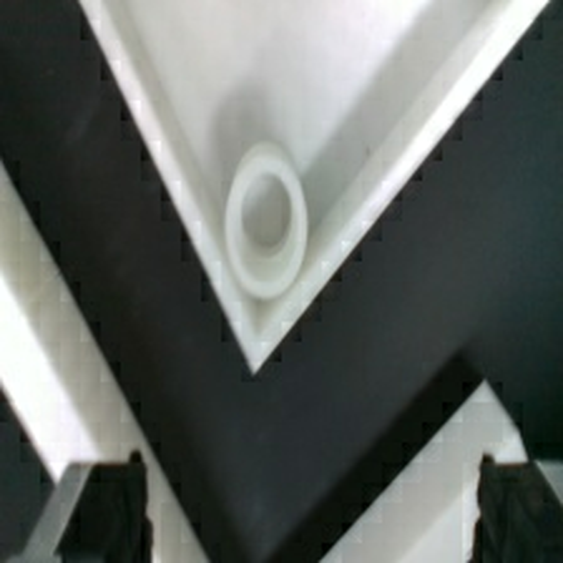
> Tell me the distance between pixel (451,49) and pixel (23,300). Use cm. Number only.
19.1
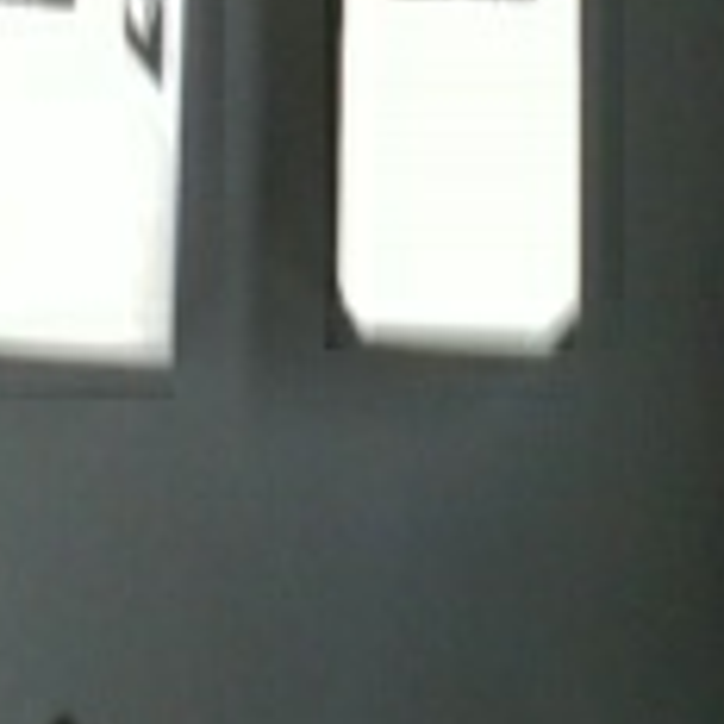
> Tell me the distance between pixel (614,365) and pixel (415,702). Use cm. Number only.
4.2
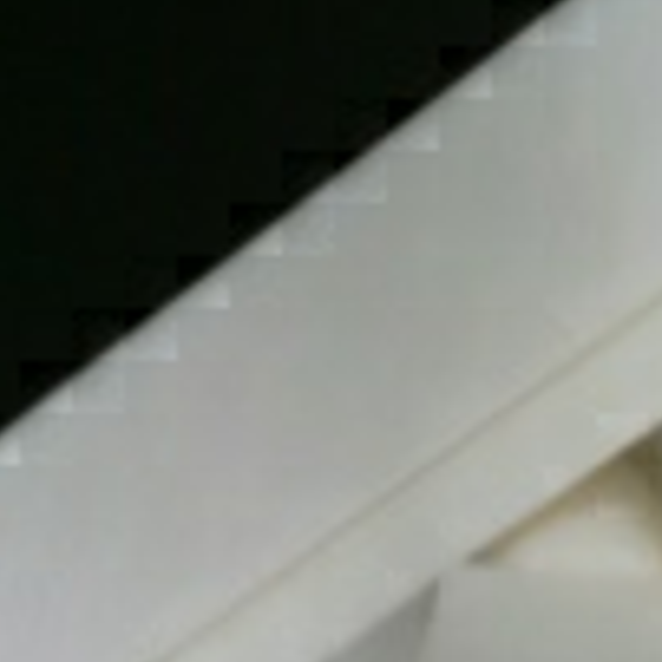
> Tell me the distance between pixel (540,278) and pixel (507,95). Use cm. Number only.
1.1
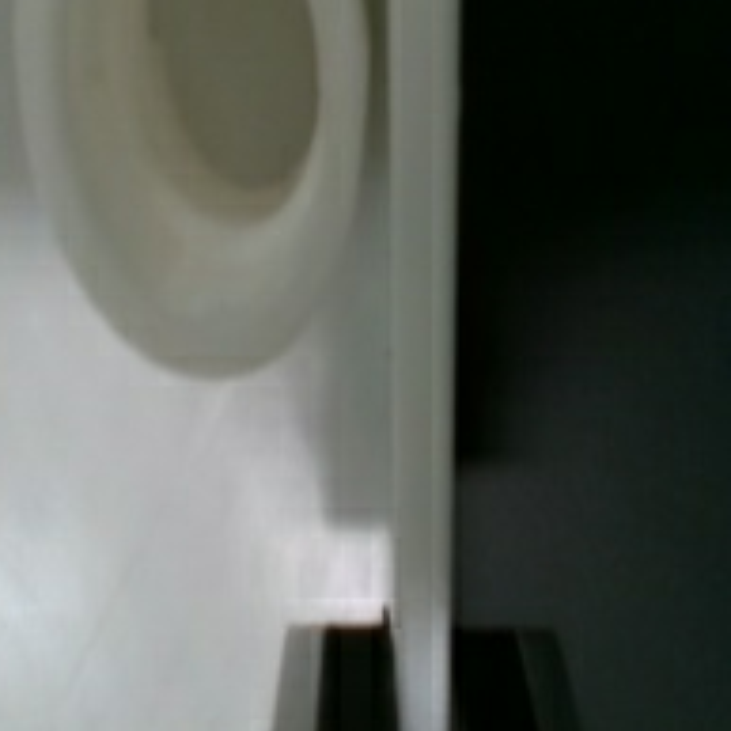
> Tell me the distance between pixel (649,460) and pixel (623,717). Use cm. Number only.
3.6
